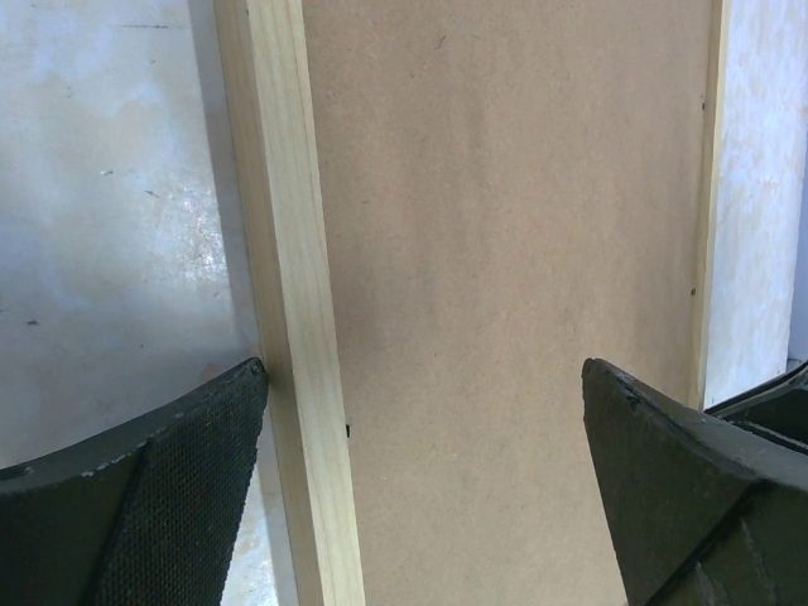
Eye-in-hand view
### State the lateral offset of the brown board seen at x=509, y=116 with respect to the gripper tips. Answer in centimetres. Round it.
3 centimetres to the right.

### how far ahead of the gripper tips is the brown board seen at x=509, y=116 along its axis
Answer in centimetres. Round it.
11 centimetres.

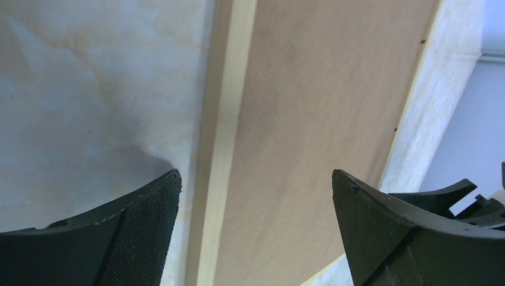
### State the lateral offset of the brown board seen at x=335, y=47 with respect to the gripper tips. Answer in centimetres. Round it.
7 centimetres to the right.

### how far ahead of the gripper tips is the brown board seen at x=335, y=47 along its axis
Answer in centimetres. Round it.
12 centimetres.

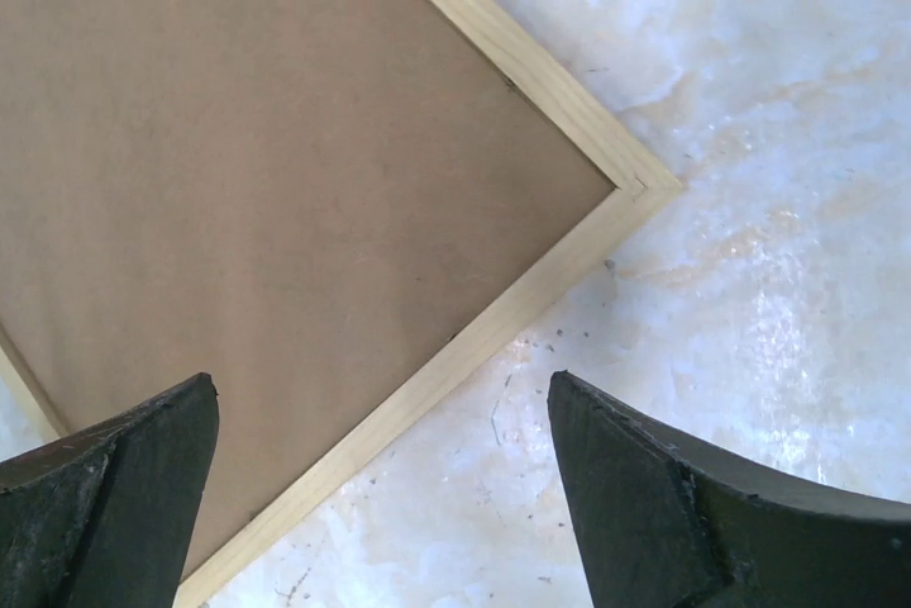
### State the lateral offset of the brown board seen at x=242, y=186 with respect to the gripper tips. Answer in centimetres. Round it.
7 centimetres to the left.

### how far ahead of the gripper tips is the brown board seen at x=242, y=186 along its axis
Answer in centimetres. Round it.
14 centimetres.

